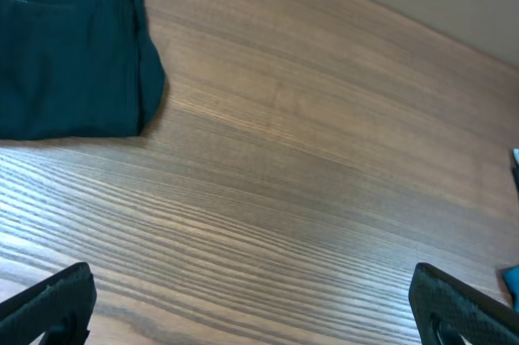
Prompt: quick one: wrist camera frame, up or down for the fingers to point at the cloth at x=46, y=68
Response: Up

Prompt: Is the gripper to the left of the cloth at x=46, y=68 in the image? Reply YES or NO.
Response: NO

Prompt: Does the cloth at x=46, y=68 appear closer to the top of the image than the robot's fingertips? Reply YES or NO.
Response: YES

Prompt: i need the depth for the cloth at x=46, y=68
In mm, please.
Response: 352mm

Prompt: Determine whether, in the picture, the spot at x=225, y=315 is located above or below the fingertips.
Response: Below

